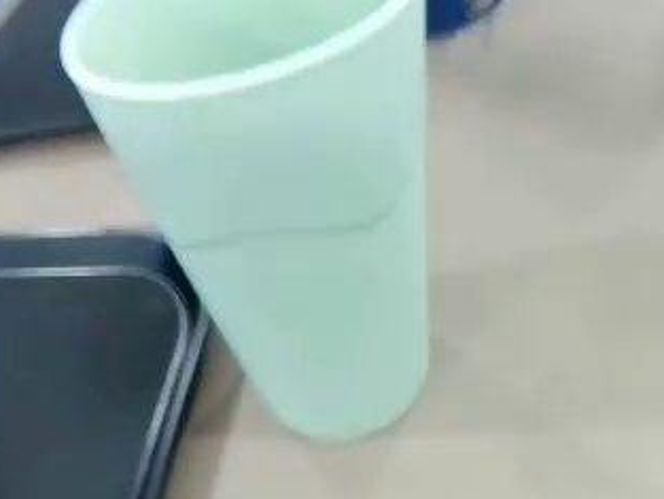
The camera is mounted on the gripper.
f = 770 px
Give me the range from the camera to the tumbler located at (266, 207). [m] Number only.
0.177

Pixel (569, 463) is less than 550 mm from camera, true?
yes

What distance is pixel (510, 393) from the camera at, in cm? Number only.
26.9

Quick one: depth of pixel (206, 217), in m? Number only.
0.181

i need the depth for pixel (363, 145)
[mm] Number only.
173

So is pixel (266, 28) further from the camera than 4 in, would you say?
yes

